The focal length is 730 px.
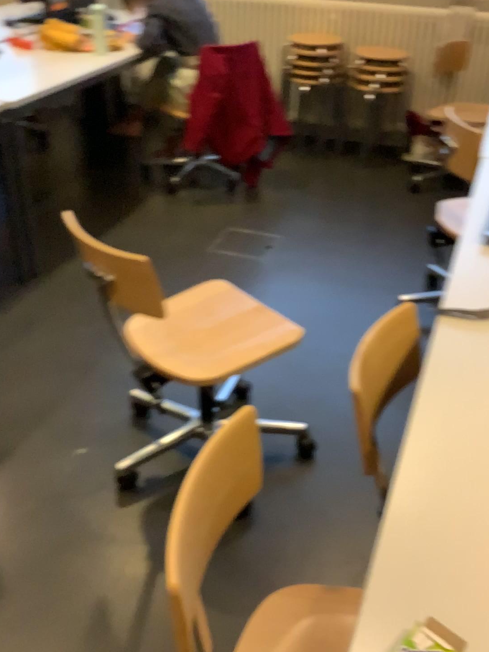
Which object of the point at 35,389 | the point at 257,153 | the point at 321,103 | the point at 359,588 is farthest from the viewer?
the point at 321,103

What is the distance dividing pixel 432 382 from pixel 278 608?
47cm

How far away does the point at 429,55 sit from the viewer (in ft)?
14.6

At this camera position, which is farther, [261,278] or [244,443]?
[261,278]

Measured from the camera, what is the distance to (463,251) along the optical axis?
1718mm

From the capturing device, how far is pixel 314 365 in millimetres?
2580

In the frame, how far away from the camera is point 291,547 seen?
185 cm

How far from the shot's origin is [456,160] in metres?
2.54

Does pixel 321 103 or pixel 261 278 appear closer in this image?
pixel 261 278

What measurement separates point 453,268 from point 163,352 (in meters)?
0.75

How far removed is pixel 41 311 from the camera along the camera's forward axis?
9.46 ft

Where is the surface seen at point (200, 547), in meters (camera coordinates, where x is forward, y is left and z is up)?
(0.94, 0.06, -0.29)

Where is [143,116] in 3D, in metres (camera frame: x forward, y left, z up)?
(4.05, 0.56, 1.16)

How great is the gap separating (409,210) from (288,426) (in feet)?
7.72

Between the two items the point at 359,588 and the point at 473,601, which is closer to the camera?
the point at 473,601

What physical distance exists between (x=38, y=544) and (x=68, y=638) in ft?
0.99

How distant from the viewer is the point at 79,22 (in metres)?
3.64

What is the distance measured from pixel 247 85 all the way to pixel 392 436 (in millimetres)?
2304

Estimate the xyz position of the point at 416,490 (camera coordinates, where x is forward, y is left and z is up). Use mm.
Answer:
(998, -238, -228)

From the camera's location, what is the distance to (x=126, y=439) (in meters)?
2.20

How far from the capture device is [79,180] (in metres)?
4.08

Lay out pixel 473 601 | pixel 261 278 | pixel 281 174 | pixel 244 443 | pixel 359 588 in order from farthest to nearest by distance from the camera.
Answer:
pixel 281 174, pixel 261 278, pixel 359 588, pixel 244 443, pixel 473 601

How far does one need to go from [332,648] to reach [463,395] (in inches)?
17.9
